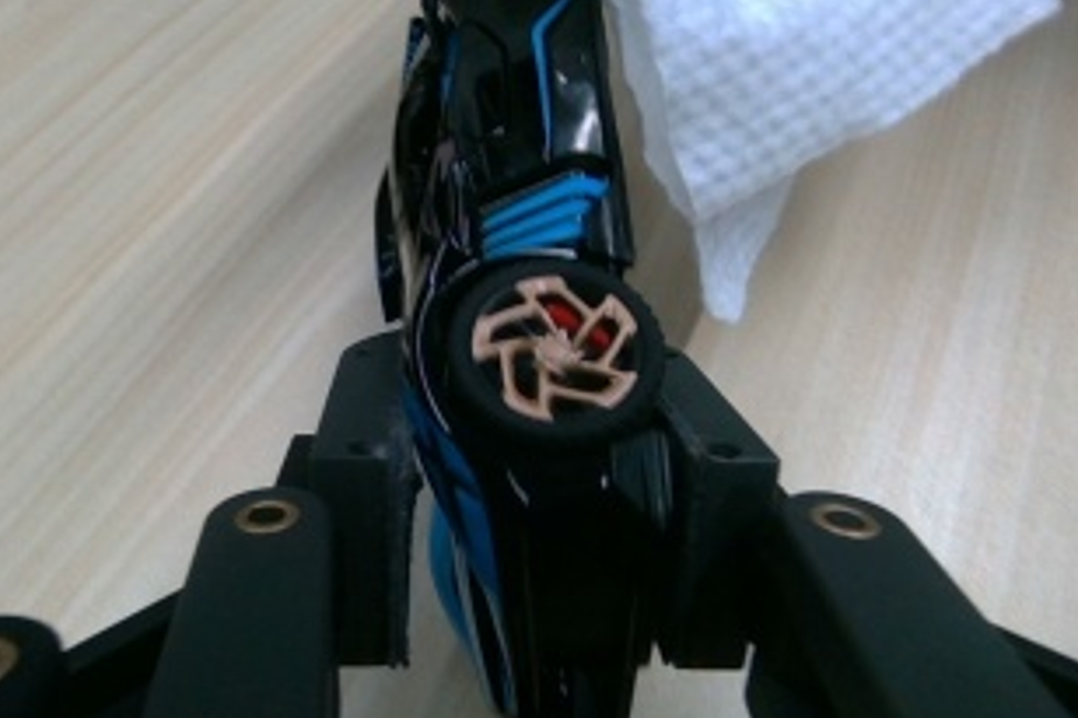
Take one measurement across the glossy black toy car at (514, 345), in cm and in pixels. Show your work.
True size ≈ 2.8 cm
Edge pixels: (406, 365), (653, 320)
Size in pixels = √((653 - 406)² + (365 - 320)²) = 251 px
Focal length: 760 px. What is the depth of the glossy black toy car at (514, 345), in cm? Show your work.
Distance from the camera = focal length · true size / size in pixels = 760 · 2.8 / 251 = 8.5 cm
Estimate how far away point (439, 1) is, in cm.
11.4
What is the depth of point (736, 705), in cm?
11.6
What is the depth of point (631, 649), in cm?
8.2
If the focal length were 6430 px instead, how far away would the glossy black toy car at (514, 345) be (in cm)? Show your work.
Distance from the camera = focal length · true size / size in pixels = 6430 · 2.8 / 251 = 71.7 cm
